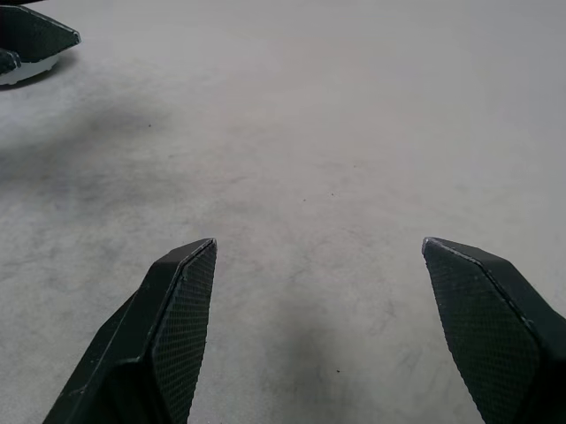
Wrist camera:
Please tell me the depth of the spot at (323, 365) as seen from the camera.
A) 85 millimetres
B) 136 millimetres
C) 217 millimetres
B
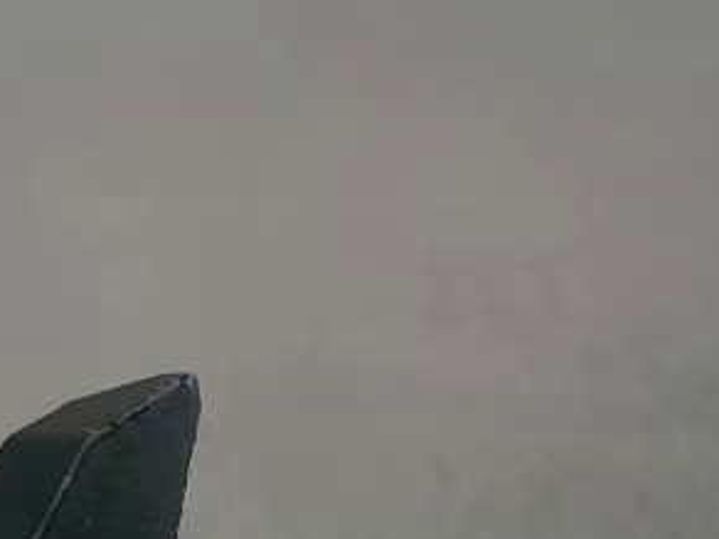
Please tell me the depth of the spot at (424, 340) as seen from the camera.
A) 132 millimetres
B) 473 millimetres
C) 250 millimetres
C
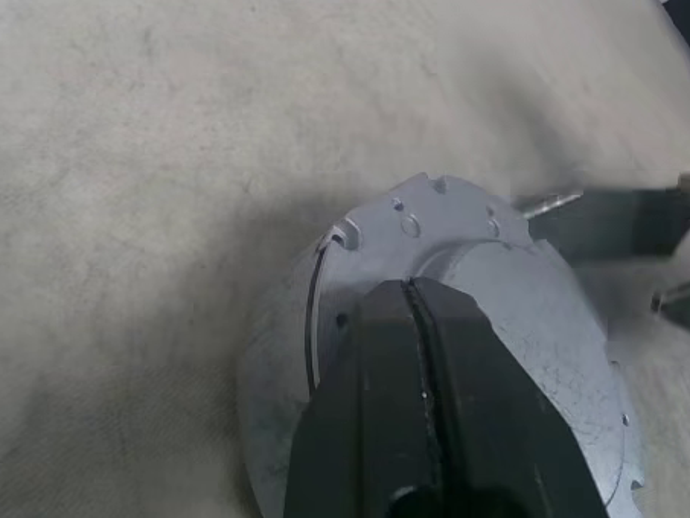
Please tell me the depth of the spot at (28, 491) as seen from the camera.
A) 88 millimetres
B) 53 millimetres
A
